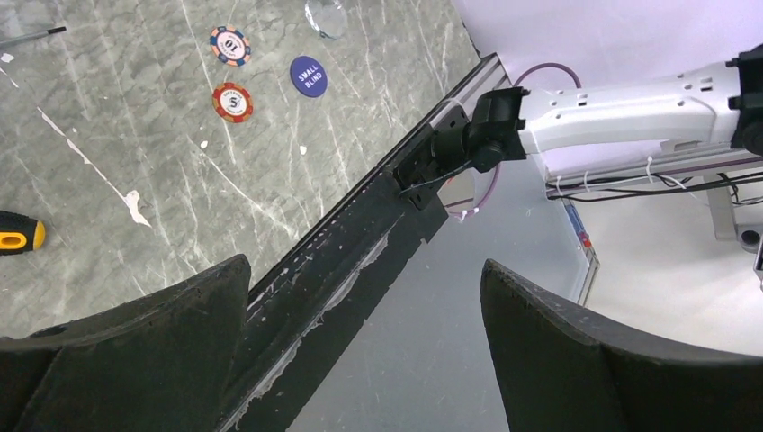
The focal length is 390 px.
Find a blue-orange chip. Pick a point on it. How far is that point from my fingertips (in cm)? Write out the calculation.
Where the fingertips would meet: at (364, 264), depth ≈ 14.9 cm
Blue-orange chip: at (231, 49), depth ≈ 38.8 cm
Ahead = object depth - fingertip depth = 38.8 - 14.9 = 23.9 cm
Right of the fingertips ≈ -14.4 cm
Down from the fingertips ≈ -18.8 cm
Distance = √(ahead² + right² + down²) = √(23.9² + (-14.4)² + (-18.8)²) = 33.6 cm
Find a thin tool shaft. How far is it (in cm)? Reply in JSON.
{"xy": [43, 33], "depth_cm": 29.4}
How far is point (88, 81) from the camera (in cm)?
30.9
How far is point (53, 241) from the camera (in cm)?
28.4
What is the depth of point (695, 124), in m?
0.39
